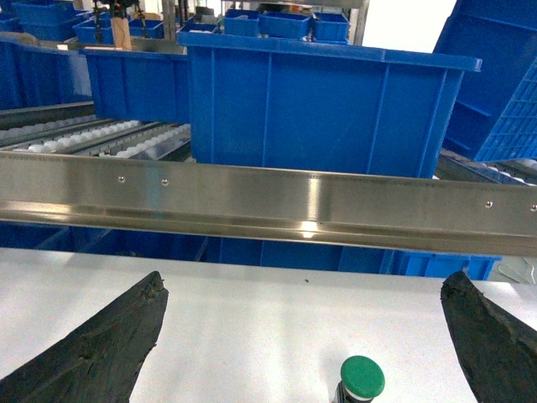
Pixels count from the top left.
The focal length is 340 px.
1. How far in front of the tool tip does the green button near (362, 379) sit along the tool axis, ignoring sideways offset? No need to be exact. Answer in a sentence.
The axial distance from the jaws to the green button near (362, 379) is 97 mm.
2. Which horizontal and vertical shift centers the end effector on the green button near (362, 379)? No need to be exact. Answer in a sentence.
For a straight-on approach to the green button near (362, 379), shift the end effector 65 mm to the right and 196 mm down.
